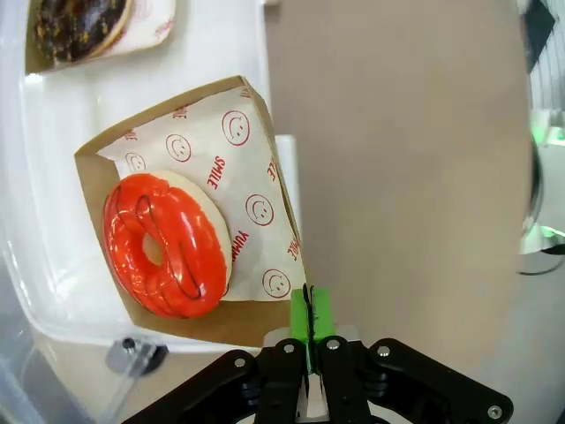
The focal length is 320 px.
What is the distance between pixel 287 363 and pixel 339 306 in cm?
20.8

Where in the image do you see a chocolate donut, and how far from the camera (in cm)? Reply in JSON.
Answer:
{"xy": [80, 26], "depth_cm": 18.0}

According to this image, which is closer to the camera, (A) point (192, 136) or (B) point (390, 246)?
(A) point (192, 136)

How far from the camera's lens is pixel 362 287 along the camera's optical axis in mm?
288

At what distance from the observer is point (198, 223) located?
150 millimetres

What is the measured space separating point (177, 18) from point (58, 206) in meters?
0.20

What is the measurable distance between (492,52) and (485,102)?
0.168 feet

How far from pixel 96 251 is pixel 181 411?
0.23 metres

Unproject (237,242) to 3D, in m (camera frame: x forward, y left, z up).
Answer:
(0.174, 0.024, -0.014)

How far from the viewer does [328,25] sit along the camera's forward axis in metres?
0.22

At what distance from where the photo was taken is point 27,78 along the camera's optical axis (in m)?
0.21

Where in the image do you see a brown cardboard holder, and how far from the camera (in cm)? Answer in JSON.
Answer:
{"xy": [239, 322], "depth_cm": 18.2}

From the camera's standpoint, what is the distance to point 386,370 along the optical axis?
9.0 cm

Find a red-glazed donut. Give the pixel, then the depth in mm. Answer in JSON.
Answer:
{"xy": [169, 248], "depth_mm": 154}

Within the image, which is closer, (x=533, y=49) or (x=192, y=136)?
(x=192, y=136)

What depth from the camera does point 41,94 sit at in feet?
0.72

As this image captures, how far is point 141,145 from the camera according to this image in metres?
0.17

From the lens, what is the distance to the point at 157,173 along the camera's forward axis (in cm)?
15.9

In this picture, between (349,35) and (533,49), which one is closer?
(349,35)

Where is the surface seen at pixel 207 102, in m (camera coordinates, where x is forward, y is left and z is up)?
(0.152, 0.037, 0.058)
